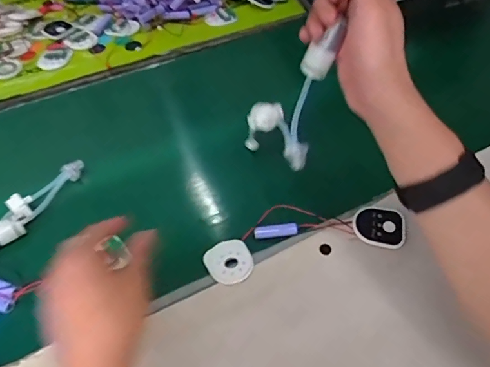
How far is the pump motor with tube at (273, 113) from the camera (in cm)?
44.7
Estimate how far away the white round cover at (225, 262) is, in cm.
48.9
